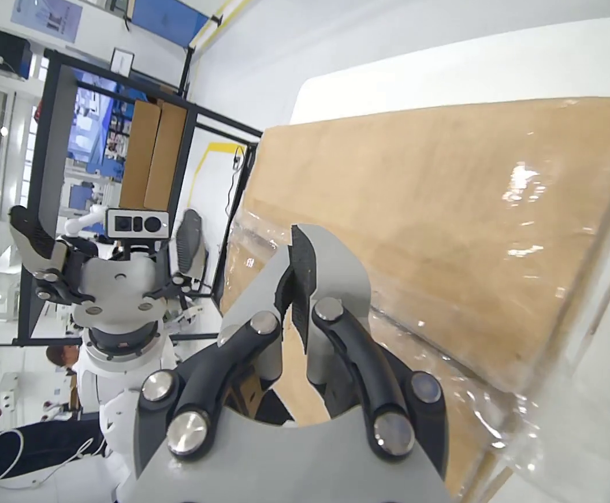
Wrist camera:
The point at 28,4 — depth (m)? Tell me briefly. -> The distance from the camera to the point at 28,4 is 2.250 m.
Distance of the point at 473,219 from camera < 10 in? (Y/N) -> Y
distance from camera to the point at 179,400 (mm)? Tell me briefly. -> The point at 179,400 has a depth from the camera of 67 mm.
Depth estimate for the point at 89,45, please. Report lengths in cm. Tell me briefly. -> In this image, the depth of the point at 89,45 is roughly 270.8 cm.
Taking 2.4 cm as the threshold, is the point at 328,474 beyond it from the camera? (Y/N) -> Y
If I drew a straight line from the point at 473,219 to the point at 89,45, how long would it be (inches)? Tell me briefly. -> The real-world distance between the point at 473,219 and the point at 89,45 is approximately 165.6 in.
